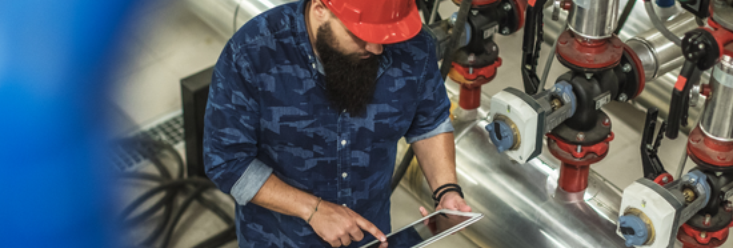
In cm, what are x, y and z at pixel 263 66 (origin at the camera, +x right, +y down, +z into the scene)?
(-19, -11, 187)

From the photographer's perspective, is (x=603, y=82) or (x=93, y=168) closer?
(x=93, y=168)

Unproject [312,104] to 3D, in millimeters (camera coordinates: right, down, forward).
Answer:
(-104, -37, 1916)

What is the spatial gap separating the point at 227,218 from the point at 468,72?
931 millimetres

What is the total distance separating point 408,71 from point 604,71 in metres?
0.81

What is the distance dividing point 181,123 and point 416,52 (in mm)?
1872

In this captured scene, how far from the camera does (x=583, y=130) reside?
2.66 meters

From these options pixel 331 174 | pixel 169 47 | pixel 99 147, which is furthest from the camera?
pixel 169 47

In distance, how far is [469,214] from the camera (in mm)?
2035

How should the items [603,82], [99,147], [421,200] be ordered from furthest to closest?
[421,200] > [603,82] > [99,147]

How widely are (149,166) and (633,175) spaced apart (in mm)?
1680

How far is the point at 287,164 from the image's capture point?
6.61 ft

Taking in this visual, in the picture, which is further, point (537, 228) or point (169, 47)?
point (169, 47)

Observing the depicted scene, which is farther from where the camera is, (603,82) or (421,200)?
(421,200)

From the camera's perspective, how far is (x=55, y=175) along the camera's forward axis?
1.18 m

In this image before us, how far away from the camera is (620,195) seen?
2806 millimetres

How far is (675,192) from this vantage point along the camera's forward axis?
7.72 feet

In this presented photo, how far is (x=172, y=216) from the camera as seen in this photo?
321 centimetres

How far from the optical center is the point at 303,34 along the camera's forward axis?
6.12ft

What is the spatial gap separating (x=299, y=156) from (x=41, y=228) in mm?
833

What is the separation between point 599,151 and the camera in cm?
268

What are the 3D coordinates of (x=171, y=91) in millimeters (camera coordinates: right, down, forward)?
(-760, -128, 3878)

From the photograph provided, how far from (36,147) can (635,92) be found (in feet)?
6.17
